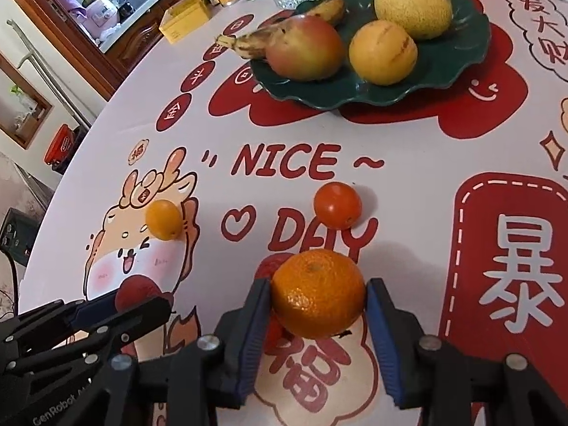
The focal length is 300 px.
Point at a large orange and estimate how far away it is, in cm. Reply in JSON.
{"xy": [317, 289], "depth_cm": 10.8}
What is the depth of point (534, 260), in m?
0.136
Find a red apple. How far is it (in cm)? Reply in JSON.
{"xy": [304, 49], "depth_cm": 21.2}
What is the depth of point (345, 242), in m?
0.181
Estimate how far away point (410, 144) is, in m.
0.198
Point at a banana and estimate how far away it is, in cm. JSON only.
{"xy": [250, 45], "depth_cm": 25.6}
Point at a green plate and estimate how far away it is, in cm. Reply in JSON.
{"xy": [444, 56], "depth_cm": 21.6}
